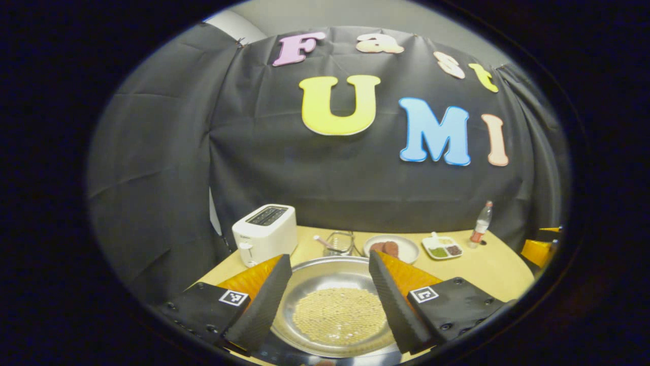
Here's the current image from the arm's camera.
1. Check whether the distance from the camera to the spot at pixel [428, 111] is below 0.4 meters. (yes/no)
no
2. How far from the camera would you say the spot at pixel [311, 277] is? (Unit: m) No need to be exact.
~0.31 meters
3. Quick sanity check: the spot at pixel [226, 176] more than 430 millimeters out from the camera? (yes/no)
yes
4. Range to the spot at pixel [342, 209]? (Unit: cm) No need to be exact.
~65 centimeters
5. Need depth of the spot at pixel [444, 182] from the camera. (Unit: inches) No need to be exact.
~22 inches
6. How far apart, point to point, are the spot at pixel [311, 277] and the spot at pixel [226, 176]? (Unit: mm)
~662 millimeters
